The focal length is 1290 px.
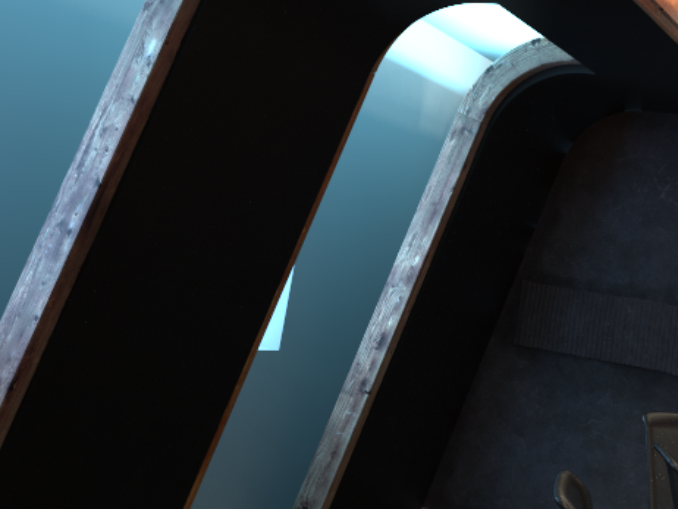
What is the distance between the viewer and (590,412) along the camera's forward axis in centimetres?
932

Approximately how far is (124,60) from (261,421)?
12.7 feet

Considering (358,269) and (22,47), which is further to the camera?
(358,269)

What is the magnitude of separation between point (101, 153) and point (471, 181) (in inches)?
137

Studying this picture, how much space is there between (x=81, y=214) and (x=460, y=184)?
11.2ft

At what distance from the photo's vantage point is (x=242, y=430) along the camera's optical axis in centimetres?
844

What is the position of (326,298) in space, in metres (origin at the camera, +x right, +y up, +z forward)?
(-0.08, -0.28, 9.15)

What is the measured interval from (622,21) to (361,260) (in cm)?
375

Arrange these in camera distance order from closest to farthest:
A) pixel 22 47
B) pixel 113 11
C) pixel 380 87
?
pixel 22 47
pixel 113 11
pixel 380 87

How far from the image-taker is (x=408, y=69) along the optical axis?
9.76 meters

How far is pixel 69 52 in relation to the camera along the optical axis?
636cm

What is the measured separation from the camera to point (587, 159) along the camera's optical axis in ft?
31.0

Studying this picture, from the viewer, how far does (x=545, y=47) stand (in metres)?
7.90

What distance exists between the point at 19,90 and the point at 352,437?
330 cm

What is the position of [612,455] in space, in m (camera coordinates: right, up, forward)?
(1.87, -1.34, 9.23)

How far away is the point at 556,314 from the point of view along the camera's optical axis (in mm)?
9450

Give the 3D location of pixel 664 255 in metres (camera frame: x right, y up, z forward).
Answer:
(2.27, -0.02, 9.14)

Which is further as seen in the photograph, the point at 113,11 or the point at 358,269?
the point at 358,269

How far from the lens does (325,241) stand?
8999mm

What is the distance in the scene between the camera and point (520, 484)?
9.52m

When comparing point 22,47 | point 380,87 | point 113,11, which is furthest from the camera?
point 380,87

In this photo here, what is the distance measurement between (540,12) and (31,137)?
254cm
